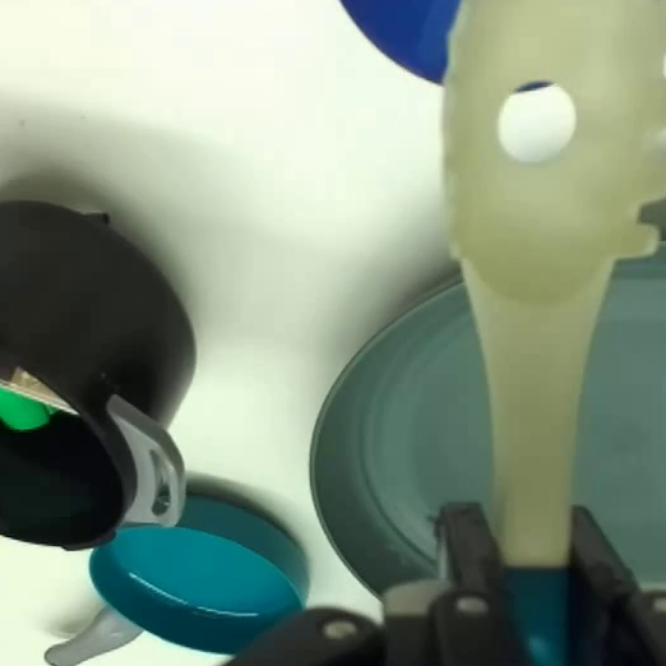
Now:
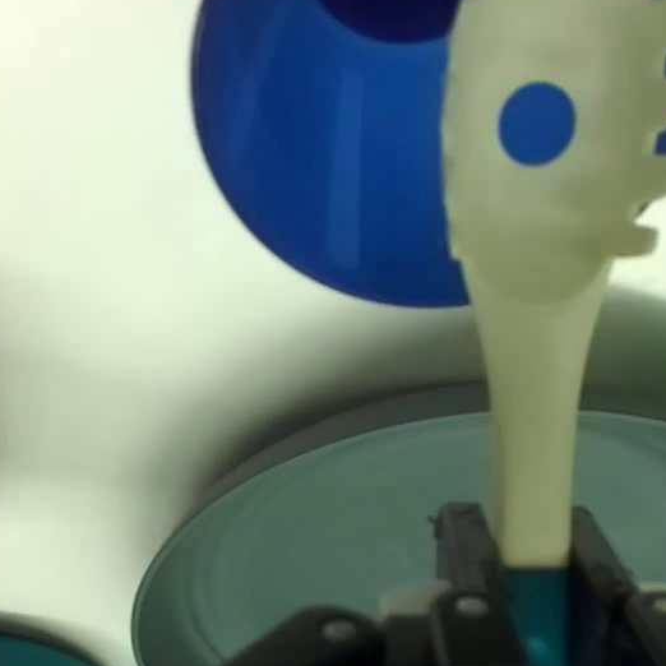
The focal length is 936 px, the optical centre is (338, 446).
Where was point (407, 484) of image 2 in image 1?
hidden
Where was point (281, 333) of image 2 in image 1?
[433, 198]
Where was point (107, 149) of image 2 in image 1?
[288, 34]
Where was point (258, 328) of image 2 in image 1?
[414, 193]
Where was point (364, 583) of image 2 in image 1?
hidden
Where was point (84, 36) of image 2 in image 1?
out of view
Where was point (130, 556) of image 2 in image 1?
[315, 423]
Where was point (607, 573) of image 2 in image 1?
on the gripper
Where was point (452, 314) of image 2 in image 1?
hidden
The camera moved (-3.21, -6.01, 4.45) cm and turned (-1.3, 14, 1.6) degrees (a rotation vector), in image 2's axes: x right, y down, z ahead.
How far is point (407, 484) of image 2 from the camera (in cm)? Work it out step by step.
Match in image 1: hidden, so can't triangulate
Depth ≈ 32.2 cm
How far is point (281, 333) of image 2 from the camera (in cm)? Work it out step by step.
Match in image 1: (433, 198)
Lens distortion: small
Corrected for the turn = (433, 198) rotated by (1.3, -14, -1.6) degrees = (196, 174)
Disparity in y = 174 − 333 = -159 px
Pixels from centre = 174 − 446 = -272 px
Depth = (focal length × move down − pixels from centre × move ahead) / disparity = (936 × (-6.01) − (-272) × 4.45) / (-159) = (-5625.36 − (-1210.4)) / (-159) = -4414.96 / (-159) = 27.8 cm
